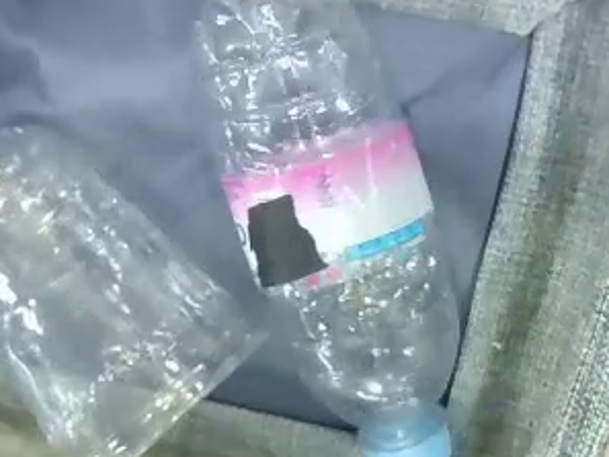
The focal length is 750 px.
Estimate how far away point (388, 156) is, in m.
0.211
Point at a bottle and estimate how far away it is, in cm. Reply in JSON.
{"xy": [327, 191], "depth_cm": 20.8}
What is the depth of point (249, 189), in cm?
21.4
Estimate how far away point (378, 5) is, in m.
0.231
